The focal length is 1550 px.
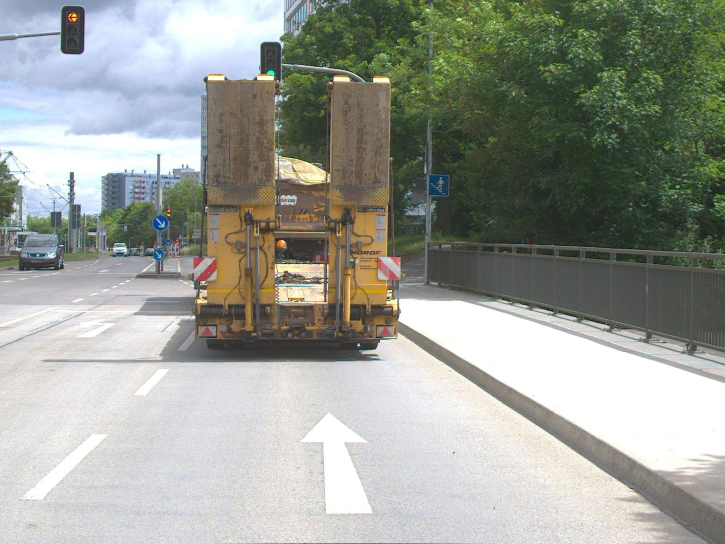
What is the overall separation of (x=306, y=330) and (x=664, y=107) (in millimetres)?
17053

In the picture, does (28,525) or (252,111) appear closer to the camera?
(28,525)

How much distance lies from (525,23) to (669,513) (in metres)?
27.7

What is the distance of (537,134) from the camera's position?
1402 inches

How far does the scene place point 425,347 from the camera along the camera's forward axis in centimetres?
2187

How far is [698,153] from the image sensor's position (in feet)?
127

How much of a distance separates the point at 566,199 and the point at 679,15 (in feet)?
15.9

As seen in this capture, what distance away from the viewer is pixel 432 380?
1694cm

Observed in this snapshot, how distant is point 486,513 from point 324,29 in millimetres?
46609

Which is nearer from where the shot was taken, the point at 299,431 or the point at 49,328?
the point at 299,431

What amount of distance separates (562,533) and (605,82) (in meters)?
26.8

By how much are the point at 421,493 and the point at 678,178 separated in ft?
91.3

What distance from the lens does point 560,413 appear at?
12677mm

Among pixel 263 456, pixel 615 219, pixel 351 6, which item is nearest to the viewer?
pixel 263 456

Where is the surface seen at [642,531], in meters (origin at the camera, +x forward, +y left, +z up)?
(8.30, -1.49, -1.38)

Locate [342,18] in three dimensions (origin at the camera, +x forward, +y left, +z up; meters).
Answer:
(52.92, 0.69, 8.57)

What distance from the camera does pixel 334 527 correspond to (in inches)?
327

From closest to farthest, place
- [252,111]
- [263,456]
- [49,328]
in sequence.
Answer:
[263,456], [252,111], [49,328]

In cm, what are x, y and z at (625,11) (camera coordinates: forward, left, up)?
(3410, -577, 568)

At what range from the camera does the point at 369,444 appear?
1163cm

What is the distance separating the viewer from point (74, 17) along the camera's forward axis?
3365 centimetres

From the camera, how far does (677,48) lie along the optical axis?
39.9 m

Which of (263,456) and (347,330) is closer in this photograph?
(263,456)
